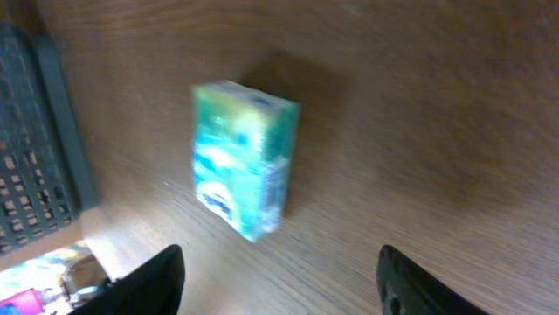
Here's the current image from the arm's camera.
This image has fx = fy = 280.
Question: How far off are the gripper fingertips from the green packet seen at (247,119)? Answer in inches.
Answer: approximately 2.3 inches

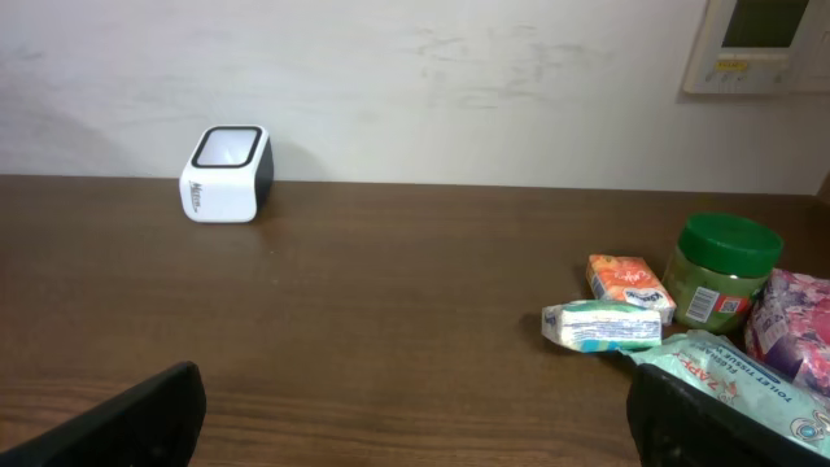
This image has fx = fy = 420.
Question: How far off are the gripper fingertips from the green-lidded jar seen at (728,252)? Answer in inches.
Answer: approximately 12.8 inches

